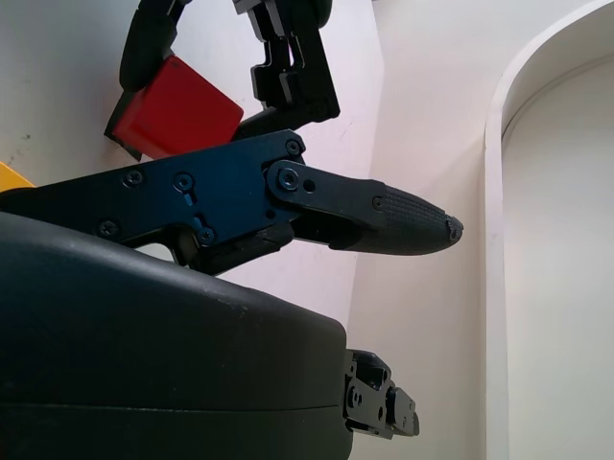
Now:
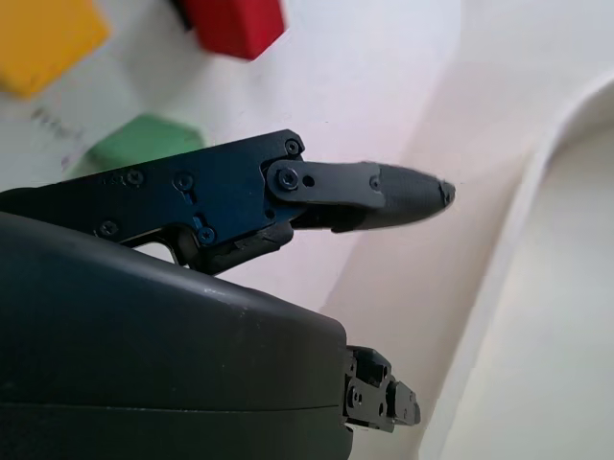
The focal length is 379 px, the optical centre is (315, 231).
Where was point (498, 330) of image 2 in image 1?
[517, 332]
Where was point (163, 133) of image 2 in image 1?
hidden
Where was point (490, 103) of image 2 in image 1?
[430, 117]
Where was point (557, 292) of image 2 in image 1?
[558, 278]
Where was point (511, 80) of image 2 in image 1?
[442, 92]
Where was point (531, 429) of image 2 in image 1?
[588, 424]
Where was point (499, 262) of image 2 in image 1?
[496, 268]
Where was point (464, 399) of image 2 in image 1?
[511, 414]
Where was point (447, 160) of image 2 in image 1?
[410, 182]
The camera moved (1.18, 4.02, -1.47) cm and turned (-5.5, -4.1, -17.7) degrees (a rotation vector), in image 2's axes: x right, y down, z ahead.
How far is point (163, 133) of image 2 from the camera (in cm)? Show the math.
Same point in image 1: hidden, so can't triangulate
Estimated depth: about 22.5 cm
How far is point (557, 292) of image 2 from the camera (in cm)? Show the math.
Same point in image 1: (558, 278)
Lens distortion: small
Corrected for the turn = (558, 278) rotated by (5.5, 4.1, 17.7) degrees = (572, 321)
Disparity in y = 321 - 292 = 29 px
Pixels from centre = 321 - 231 = 90 px
Depth = (focal length * move down - pixels from centre * move ahead) / disparity = (379 * 4.02 - 90 * (-1.47)) / 29 = (1523.58 - (-132.3)) / 29 = 1655.88 / 29 = 57.1 cm
